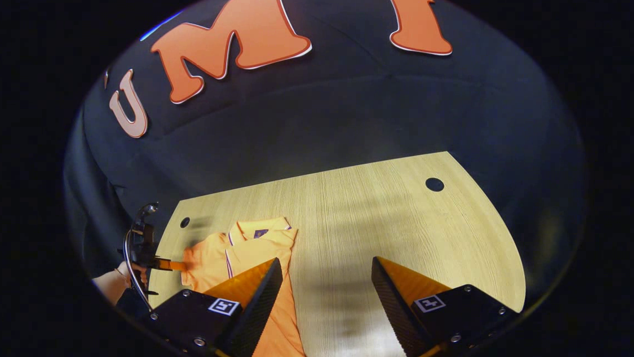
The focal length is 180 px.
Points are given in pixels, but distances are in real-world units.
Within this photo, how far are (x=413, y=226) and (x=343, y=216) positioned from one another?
169 millimetres

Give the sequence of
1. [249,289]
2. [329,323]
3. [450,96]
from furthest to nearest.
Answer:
[450,96] > [329,323] > [249,289]

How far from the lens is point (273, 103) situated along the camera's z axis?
35.7cm

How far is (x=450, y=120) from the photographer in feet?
1.23

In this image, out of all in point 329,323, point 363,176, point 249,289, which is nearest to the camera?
point 249,289

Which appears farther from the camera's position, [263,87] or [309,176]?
[309,176]

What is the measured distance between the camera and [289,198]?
1.664ft

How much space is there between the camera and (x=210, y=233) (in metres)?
0.46

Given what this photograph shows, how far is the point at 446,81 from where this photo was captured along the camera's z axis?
11.09 inches

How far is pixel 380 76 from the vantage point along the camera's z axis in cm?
30.4

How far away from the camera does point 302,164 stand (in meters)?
0.53

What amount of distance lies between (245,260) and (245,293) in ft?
1.10

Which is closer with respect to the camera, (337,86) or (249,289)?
(249,289)

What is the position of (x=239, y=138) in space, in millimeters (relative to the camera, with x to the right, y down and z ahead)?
(-206, -123, 428)

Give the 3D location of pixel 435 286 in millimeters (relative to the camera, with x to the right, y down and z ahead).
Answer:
(75, 77, 73)

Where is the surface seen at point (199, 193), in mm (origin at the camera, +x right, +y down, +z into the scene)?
(-471, 60, 597)

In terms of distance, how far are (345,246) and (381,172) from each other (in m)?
0.27

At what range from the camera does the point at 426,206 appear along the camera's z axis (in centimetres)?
36.3

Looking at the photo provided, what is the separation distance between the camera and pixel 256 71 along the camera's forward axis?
0.29 meters

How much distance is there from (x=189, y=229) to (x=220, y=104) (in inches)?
19.07

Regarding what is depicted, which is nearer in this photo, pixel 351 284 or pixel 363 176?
pixel 351 284

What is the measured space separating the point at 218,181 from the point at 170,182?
8.97 inches
